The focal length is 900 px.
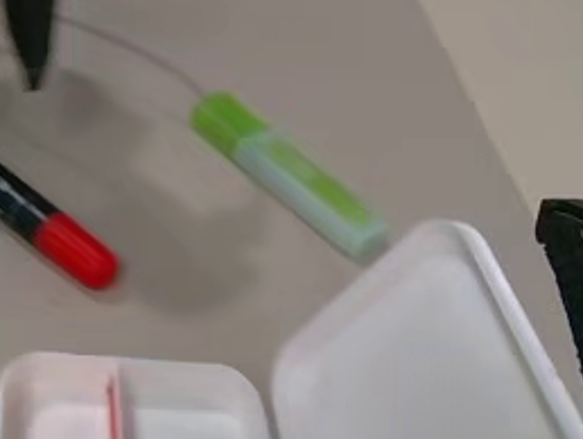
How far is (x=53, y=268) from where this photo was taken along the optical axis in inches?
13.44

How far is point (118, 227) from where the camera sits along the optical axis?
37.1 centimetres

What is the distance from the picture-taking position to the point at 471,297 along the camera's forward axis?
25.3cm

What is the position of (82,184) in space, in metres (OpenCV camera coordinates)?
(-0.091, -0.015, 0.383)

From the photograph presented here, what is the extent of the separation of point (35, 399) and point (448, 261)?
5.43 inches

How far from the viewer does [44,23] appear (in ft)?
1.047

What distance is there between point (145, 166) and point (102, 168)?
0.069 feet

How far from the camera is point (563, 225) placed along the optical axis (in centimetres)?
10.4

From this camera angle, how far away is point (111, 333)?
0.327 metres

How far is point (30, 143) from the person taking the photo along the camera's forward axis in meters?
0.393

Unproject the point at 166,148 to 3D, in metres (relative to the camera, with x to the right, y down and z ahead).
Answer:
(-0.060, -0.034, 0.421)

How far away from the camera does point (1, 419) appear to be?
0.889ft

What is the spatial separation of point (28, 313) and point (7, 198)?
5.1 cm

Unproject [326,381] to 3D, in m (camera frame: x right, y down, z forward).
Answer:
(0.010, 0.050, 0.287)

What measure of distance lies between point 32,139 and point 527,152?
27.1cm

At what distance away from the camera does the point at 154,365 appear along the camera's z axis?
293mm
